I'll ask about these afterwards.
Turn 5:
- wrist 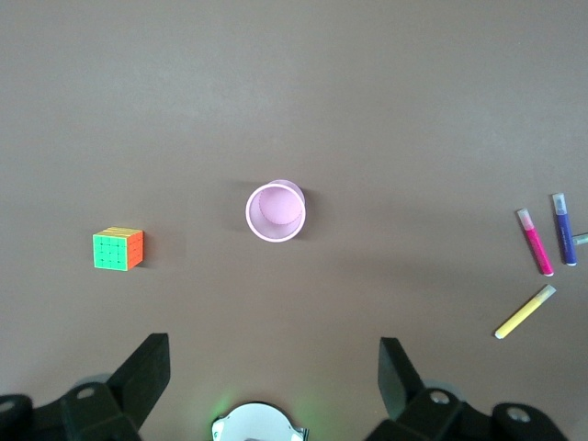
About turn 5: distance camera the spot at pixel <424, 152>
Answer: 23.5 inches
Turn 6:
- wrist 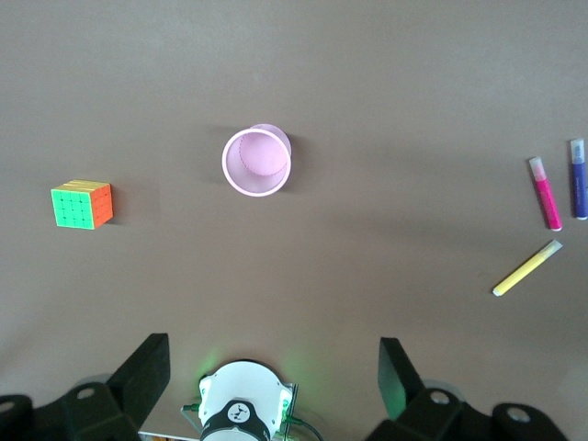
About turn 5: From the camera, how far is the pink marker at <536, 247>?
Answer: 24.1 inches
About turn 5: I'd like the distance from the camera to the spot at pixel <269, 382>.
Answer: 27.9 inches
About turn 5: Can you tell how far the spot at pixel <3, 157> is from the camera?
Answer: 25.4 inches
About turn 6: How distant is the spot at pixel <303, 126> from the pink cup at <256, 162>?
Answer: 3.5 inches
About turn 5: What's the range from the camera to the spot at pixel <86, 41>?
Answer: 23.3 inches
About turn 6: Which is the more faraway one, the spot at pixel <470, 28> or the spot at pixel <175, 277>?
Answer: the spot at pixel <175, 277>
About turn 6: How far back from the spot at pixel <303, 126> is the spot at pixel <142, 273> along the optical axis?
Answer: 4.0 inches
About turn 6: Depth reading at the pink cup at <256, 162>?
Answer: 21.8 inches
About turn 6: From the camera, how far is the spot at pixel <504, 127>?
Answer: 20.8 inches
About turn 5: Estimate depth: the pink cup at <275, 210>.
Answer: 24.6 inches
